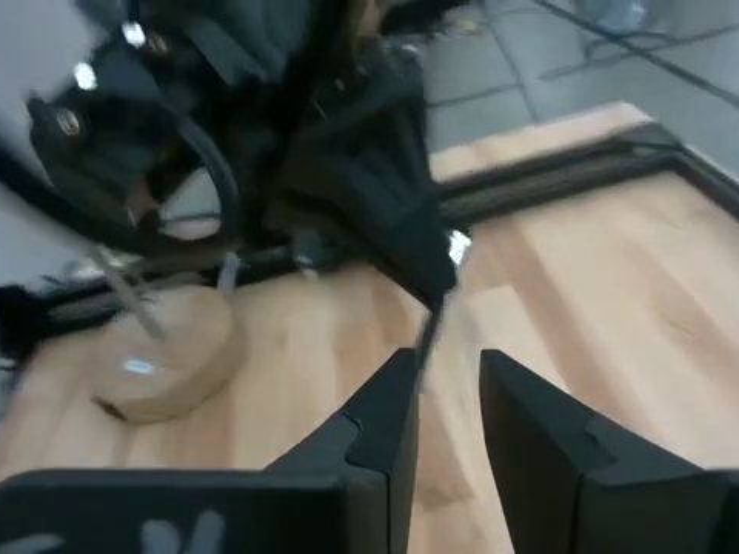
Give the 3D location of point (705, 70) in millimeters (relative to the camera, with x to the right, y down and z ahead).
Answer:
(1702, -1049, 2410)

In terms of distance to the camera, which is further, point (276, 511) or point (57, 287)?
point (57, 287)

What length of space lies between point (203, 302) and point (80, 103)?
14.04 inches

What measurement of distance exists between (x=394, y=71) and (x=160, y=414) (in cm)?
36.7

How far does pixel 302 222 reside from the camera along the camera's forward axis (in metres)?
0.185

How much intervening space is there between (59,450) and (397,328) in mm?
309

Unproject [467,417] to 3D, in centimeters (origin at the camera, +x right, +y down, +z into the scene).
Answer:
(7.3, 10.5, 36.9)

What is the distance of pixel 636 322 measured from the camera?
1.293 feet

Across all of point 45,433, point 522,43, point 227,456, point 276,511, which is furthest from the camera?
point 522,43

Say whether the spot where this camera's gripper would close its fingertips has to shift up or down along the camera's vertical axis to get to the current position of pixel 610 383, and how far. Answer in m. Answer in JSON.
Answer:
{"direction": "down", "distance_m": 0.061}

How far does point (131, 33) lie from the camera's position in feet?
0.538

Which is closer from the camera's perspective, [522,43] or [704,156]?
[704,156]

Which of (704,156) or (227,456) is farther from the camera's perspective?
(704,156)

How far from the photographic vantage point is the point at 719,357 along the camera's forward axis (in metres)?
0.353

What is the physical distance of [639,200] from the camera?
1.661 feet

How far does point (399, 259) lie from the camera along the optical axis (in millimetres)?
188

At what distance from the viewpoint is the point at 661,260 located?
43.7 cm

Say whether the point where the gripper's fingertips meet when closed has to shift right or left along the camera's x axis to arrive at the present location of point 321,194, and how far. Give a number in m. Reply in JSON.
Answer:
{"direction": "left", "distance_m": 0.035}

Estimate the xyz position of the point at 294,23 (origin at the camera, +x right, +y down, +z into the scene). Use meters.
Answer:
(-0.021, -0.072, 0.143)

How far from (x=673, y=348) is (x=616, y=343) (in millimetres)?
41

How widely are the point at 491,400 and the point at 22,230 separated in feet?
1.036

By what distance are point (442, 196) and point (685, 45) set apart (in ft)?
9.656

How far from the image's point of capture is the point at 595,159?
0.550m

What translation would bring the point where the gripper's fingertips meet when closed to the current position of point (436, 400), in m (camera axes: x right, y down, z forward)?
(0.035, 0.077, 0.277)

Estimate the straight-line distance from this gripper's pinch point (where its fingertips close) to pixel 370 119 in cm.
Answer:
10.2

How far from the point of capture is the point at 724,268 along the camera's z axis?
41.4 cm

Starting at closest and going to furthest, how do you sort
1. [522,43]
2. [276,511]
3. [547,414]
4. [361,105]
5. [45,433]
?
[276,511] < [547,414] < [361,105] < [45,433] < [522,43]
